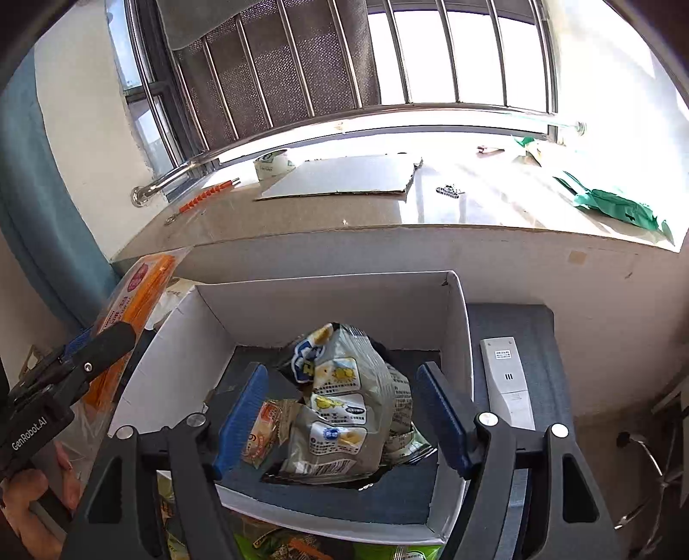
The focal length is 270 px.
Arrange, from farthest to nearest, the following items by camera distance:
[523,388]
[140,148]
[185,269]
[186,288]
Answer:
1. [140,148]
2. [185,269]
3. [186,288]
4. [523,388]

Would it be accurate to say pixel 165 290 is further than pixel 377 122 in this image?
No

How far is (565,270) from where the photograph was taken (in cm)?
25.0

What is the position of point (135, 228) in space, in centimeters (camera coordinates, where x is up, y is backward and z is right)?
(20.0, -57.3, -58.3)

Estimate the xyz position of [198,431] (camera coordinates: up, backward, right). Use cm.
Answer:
(-4.0, -6.5, -4.3)

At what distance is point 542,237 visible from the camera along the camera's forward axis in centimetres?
23.6

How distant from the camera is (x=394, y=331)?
27.5cm

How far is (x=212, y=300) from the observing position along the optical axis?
291 millimetres

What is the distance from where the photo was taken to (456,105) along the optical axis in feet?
1.515

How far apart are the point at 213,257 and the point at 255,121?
1.662 feet

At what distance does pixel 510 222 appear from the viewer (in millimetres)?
250

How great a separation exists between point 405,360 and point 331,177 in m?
0.333

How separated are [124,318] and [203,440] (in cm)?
11.8

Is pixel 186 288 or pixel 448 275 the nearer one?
pixel 448 275

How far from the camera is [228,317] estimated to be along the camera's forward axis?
0.309 m

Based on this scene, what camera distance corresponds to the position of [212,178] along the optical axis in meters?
0.751

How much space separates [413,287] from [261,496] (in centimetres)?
25.8

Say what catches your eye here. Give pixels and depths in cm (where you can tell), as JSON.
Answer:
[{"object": "white remote control", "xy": [506, 384], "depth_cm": 22.2}, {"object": "small orange-and-white snack packet", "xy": [263, 431], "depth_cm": 24.2}, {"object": "white cardboard box", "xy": [457, 345]}, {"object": "grey chip bag", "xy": [345, 409]}, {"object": "windowsill", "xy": [474, 207], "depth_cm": 28.5}]
